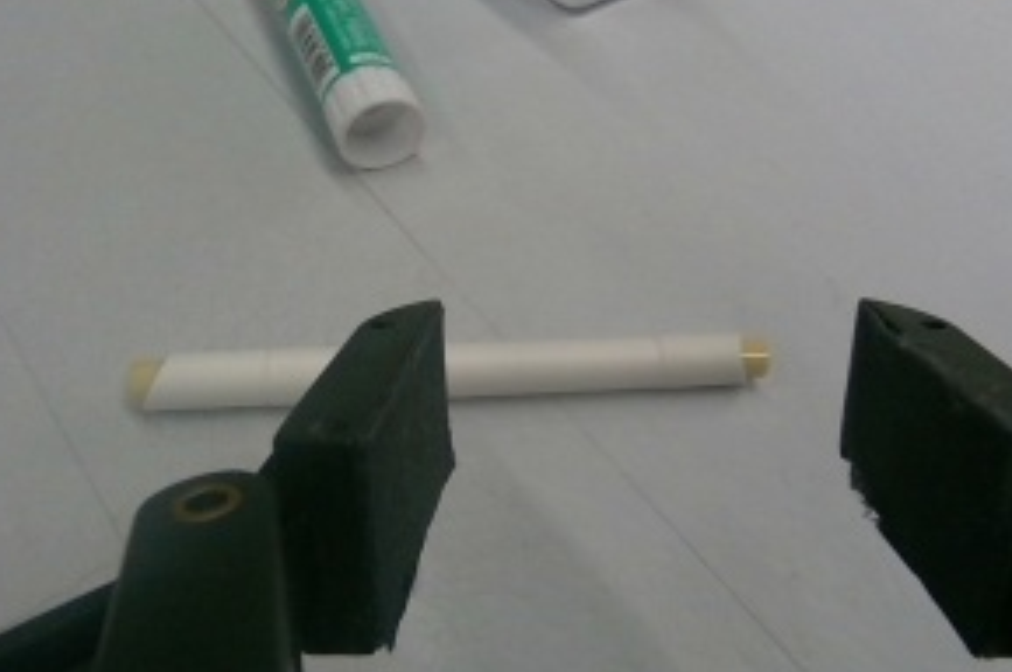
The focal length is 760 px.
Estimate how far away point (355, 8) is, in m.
0.222
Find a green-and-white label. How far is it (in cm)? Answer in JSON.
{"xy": [327, 15], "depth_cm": 21.7}
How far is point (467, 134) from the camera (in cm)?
23.3
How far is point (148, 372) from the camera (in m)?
0.163
